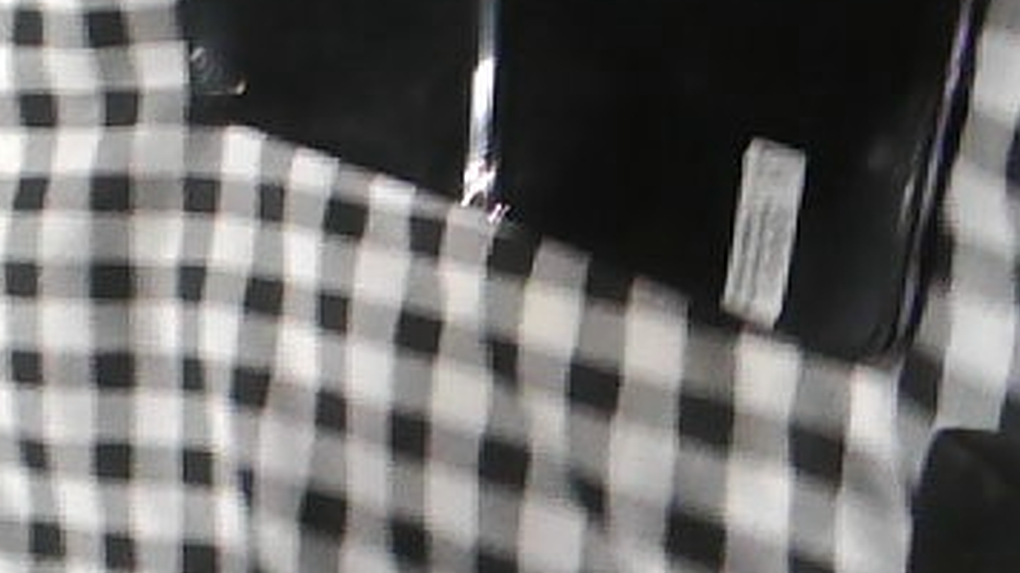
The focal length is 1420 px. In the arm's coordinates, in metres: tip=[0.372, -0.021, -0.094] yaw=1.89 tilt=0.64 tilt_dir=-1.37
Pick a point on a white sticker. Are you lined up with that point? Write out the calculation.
White sticker: pixel (763, 230)
Spot straight below the gripper: (901, 212)
Error right in the picture ≈ -0.022 m
Error up in the picture ≈ -0.009 m
Picture right, in the arm's axes = (cos(yaw), sin(yaw)) = (cos(1.89), sin(1.89)) = (-0.314, 0.949)
Picture up, in the arm's axes = (-sin(yaw), cos(yaw)) = (-0.949, -0.314)
Move = error right × picture right + error up × picture up = -0.022 × (-0.314, 0.949) + (-0.009) × (-0.949, -0.314) = (0.015, -0.018) m
Target = tip + move = (0.372, -0.021) + (0.015, -0.018) = (0.387, -0.039) m
Distance to move = √(0.015² + (-0.018)²) = 0.023 m
Lined up (within 0.02 m)? 0.023 ≥ 0.02, so no
